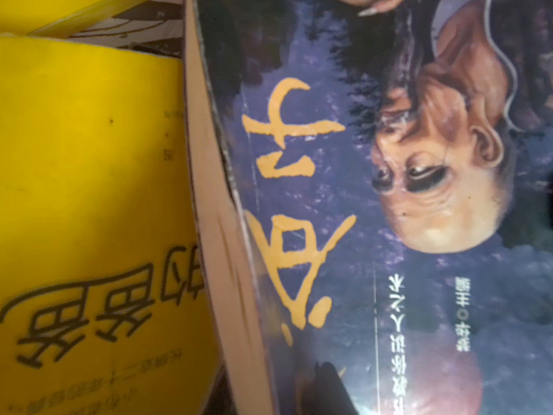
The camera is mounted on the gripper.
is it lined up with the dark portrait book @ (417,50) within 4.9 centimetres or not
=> nope
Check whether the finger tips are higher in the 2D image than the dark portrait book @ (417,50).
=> nope
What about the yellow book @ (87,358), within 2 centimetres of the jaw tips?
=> nope
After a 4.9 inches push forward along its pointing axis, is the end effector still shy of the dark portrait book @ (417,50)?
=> nope
